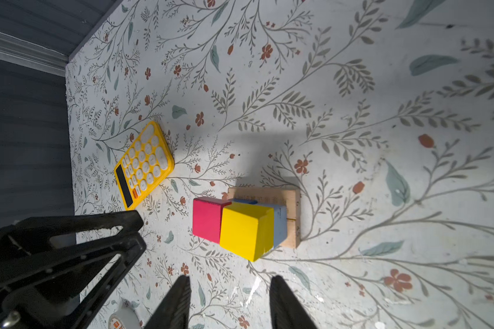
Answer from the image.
In the left-right direction, the yellow calculator @ (x=144, y=164) is displaced from the claw by 134 mm left.
The along-axis distance from the fingertips to the yellow calculator @ (x=144, y=164) works out to 228 mm.
